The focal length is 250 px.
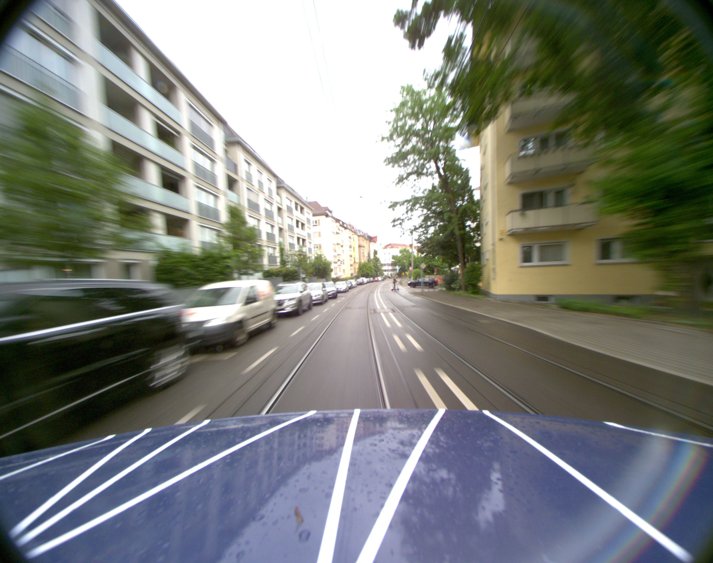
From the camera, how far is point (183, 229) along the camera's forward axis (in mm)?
16809

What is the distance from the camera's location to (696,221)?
6.69 metres

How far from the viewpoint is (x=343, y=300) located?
21.5 m

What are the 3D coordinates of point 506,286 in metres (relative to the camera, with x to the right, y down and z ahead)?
(8.71, 0.13, 14.73)

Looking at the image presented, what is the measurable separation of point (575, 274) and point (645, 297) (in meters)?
3.02

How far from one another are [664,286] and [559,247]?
7.07 metres

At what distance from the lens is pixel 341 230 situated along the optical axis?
2796 inches

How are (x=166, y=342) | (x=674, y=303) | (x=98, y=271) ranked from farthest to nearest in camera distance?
(x=98, y=271) > (x=674, y=303) > (x=166, y=342)

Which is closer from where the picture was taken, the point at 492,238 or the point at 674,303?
the point at 674,303

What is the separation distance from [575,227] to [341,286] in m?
24.5

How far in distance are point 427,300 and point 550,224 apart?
8.95m

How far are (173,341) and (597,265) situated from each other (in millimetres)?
18023

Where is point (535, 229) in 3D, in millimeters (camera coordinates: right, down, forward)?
(9153, -2792, 12866)

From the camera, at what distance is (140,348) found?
3584mm

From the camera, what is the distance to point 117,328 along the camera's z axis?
11.2 ft

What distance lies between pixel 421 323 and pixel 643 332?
6.26 metres

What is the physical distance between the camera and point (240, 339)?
6.57 metres

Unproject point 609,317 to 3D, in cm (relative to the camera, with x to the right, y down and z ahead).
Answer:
(863, 115, 859)

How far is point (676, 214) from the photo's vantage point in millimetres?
6740

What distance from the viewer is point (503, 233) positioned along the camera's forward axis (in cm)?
1458

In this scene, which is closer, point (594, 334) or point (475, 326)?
point (594, 334)

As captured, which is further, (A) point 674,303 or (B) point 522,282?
(B) point 522,282

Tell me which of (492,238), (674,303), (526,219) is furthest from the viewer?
(492,238)
